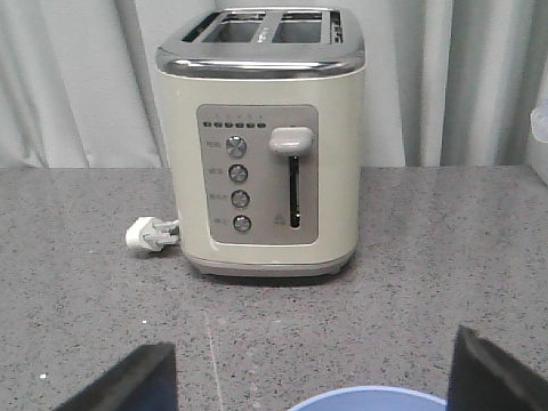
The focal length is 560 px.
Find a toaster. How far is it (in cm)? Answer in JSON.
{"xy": [262, 82], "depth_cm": 36.8}
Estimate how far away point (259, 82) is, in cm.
36.8
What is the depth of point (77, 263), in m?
0.497
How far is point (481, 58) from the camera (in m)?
0.638
